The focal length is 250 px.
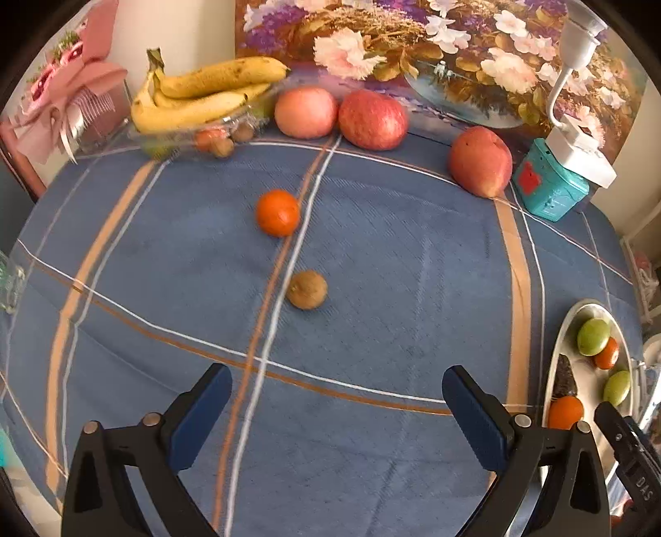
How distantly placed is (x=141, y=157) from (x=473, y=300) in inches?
17.04

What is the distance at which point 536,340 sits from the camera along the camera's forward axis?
17.4cm

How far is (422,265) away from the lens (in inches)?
7.64

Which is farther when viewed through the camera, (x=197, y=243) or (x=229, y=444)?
(x=197, y=243)

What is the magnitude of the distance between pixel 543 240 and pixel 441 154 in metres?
0.164

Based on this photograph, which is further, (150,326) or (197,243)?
(197,243)

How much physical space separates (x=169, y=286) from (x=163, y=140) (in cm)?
18.4

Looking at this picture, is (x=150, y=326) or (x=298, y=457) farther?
(x=150, y=326)

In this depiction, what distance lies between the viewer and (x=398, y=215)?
0.211 meters

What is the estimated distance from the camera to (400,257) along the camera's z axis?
0.643 ft

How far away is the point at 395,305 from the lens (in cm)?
18.1

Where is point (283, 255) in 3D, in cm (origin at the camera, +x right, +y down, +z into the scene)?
(-3.9, -2.7, 19.2)

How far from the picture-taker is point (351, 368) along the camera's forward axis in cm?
16.3

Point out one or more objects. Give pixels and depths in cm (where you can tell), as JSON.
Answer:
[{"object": "orange tangerine", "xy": [277, 212], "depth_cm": 17.7}, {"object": "flower painting", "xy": [413, 49]}, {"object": "small brown longan", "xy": [307, 290], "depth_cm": 16.3}, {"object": "teal box", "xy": [549, 186]}]

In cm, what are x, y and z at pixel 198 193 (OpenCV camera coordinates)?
(-13.5, -9.7, 21.3)

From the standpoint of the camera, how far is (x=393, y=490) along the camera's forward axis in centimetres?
13.0

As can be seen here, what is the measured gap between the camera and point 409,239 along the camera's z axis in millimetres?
203

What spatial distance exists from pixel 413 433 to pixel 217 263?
0.630ft
